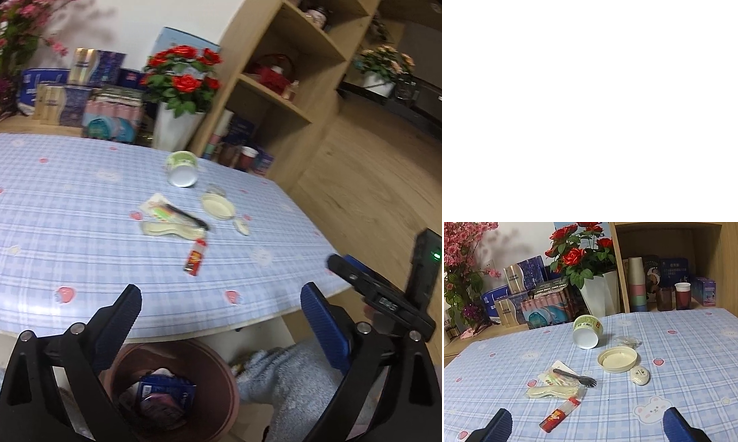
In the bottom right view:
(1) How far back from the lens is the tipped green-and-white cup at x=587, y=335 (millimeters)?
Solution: 494 millimeters.
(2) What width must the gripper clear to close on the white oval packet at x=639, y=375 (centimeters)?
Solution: 4.4 centimeters.
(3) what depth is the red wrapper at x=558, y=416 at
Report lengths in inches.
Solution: 12.5 inches.
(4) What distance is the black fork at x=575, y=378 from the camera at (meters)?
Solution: 0.404 meters.
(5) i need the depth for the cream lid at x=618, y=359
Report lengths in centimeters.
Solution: 44.3 centimeters.
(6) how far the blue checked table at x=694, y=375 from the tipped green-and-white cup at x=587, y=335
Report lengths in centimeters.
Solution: 28.4 centimeters.
